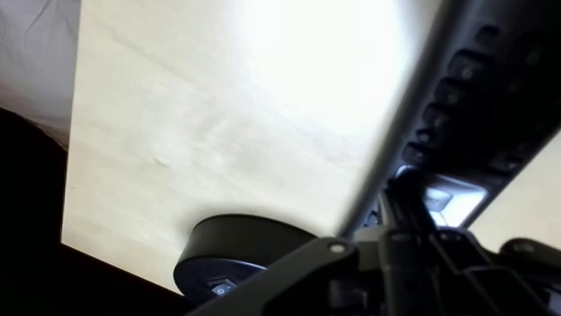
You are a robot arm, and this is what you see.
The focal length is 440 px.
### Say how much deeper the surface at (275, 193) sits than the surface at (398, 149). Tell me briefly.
Something like 8.8 centimeters.

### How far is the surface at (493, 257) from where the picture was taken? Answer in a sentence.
The surface at (493, 257) sits about 11.9 centimeters away.

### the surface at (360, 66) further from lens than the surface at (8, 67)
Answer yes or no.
No

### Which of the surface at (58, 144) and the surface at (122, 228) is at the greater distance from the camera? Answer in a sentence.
It would be the surface at (58, 144).

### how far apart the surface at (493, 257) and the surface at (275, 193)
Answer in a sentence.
It comes to 13.5 centimeters.

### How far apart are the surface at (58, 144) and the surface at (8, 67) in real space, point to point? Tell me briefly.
42.0 centimeters or so.

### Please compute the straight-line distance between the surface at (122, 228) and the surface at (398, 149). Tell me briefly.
24.3 centimeters or so.

